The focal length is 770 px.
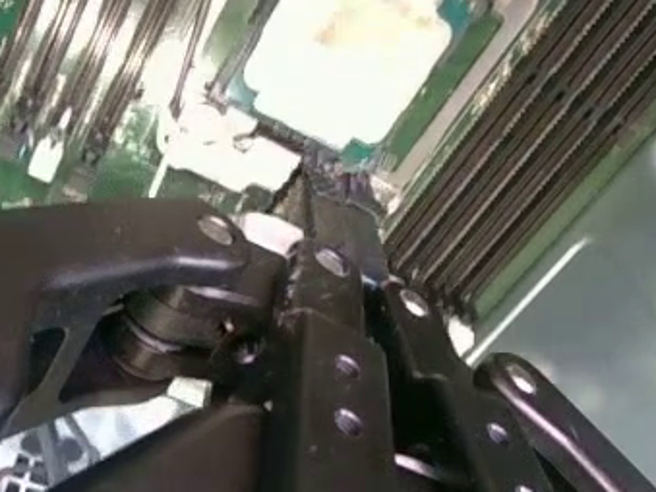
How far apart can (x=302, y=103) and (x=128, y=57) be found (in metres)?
0.048

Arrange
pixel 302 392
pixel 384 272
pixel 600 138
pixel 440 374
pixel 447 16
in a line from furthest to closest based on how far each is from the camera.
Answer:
pixel 600 138 → pixel 447 16 → pixel 384 272 → pixel 440 374 → pixel 302 392

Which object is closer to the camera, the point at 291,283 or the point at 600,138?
the point at 291,283

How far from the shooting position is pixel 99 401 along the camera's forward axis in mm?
102

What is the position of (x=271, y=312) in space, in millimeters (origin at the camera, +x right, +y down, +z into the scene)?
(-8, 10, 110)

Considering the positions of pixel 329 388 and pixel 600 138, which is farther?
pixel 600 138

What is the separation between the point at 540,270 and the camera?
24.6 cm

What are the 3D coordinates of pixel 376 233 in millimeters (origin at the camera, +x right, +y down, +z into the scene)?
(9, -2, 150)

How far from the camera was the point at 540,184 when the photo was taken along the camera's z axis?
23.3cm

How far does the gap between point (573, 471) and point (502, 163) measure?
0.130 m

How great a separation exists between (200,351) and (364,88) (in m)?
0.112

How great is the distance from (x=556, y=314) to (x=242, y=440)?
173mm

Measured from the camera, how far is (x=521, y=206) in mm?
236

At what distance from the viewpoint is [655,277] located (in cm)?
20.6

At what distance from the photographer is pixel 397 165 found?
0.226 metres

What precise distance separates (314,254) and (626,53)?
13.0cm

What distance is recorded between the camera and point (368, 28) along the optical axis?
0.195 metres

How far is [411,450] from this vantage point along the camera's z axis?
10.1cm

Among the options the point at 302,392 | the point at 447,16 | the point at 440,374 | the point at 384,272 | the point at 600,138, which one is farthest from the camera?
the point at 600,138

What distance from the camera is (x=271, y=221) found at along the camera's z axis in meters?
0.138

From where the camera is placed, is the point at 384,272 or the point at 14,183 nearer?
the point at 384,272

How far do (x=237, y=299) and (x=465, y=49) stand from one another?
0.413ft

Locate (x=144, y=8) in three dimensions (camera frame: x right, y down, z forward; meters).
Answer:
(-0.047, -0.061, 0.195)
